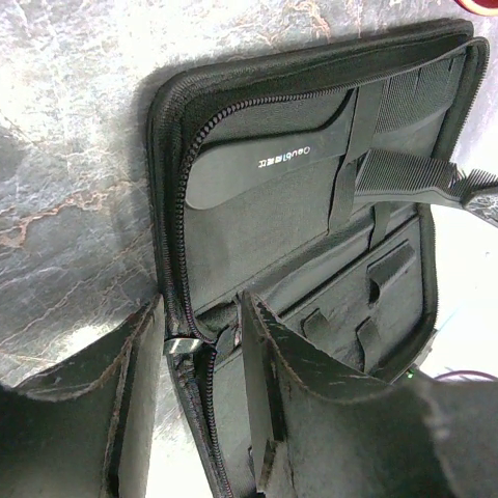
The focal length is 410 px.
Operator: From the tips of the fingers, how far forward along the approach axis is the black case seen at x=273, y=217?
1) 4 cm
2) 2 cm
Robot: 1)
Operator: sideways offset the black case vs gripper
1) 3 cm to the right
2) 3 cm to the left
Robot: 1)
